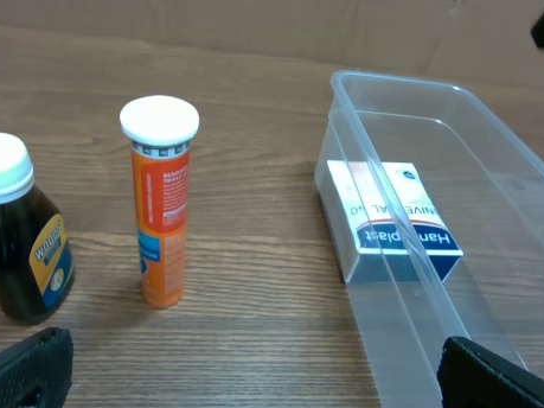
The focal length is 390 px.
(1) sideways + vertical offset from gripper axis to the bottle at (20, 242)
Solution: Move 5in left and 1in down.
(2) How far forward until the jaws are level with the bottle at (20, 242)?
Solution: Roughly 4in.
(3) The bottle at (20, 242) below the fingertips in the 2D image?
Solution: No.
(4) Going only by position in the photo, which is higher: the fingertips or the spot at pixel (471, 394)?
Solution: The fingertips are higher in the photo.
